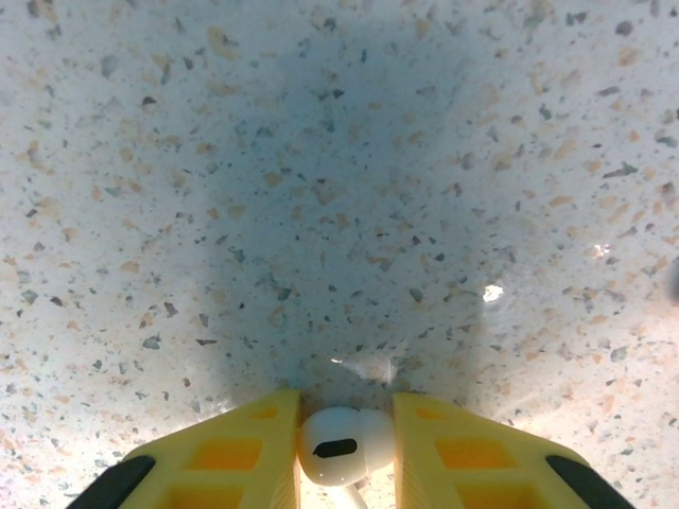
**What's the z-distance of the spot at pixel <223, 205> from the camera? Give it in millimeters. Roughly is fine. Return JSON.**
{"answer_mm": 77}

**Range to the spot at pixel <445, 80>? Give it in millimeters. Roughly is fine. Return JSON.**
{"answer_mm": 68}

**Give an estimate of the distance between the spot at pixel <614, 80> and the spot at pixel <36, 189>. Give it in millimeters. Roughly is fine. Return JSON.**
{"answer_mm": 104}

**Tell me the distance from the viewpoint to the spot at pixel <437, 35>. Give it in millimeters. Roughly is fine. Return JSON.**
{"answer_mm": 65}

**From the viewpoint of this shot, is the spot at pixel <281, 74> under 40 mm away? Return JSON.**
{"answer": false}

**Estimate the camera's range to the spot at pixel <614, 80>. Give it in millimeters. Roughly is fine. Return JSON.**
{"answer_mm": 66}

**Please report the distance between the lens and the spot at pixel <340, 436>. Give it in millimeters. Roughly is fine. Return JSON.**
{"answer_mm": 82}

